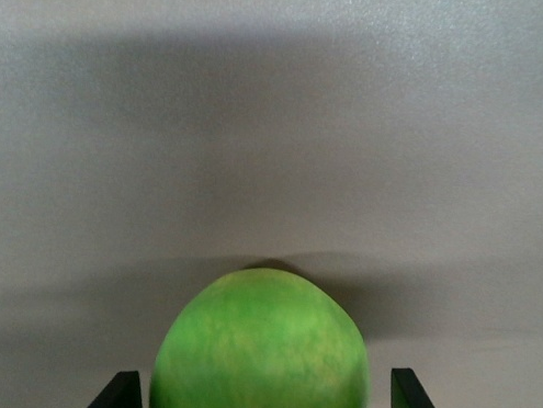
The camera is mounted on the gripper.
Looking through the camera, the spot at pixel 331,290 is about 6.9 in away.
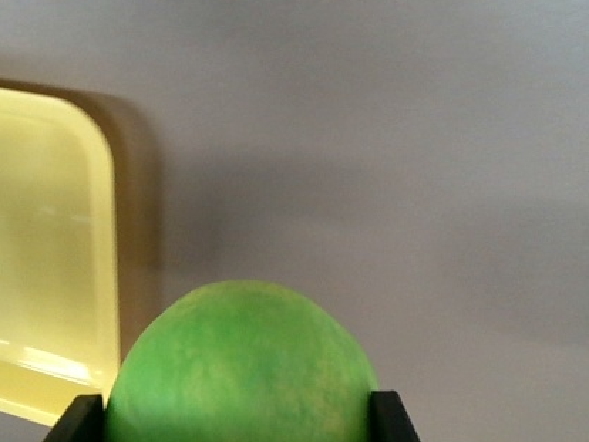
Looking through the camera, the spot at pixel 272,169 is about 12.5 in away.
